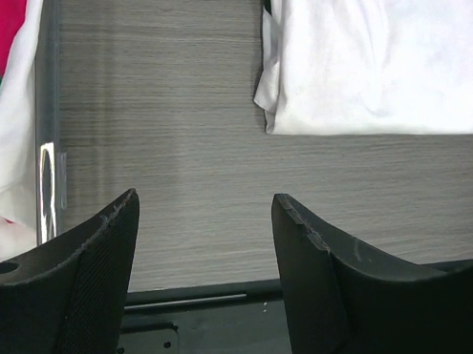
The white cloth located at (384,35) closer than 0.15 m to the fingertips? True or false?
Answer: False
